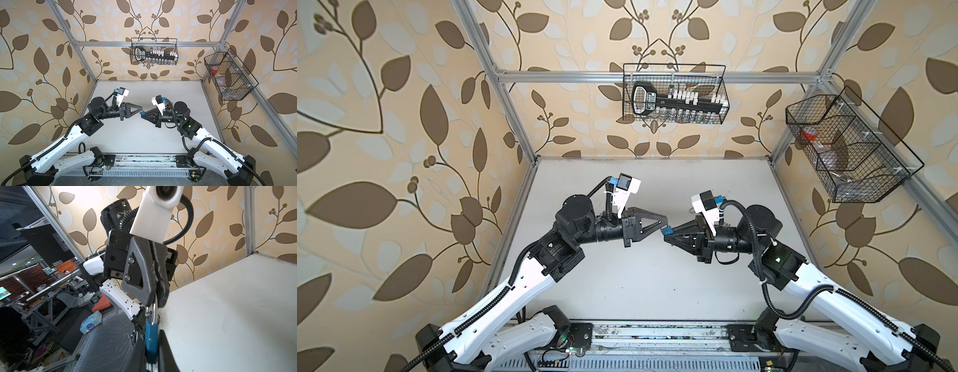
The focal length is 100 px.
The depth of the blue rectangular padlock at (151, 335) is 3.0 inches.
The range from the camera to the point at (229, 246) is 27.9 inches.
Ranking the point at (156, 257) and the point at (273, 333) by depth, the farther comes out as the point at (273, 333).
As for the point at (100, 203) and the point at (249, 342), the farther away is the point at (100, 203).
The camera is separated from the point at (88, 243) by 25.1 inches.
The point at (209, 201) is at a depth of 23.4 inches.
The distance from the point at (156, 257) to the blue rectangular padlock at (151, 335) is 2.6 inches.
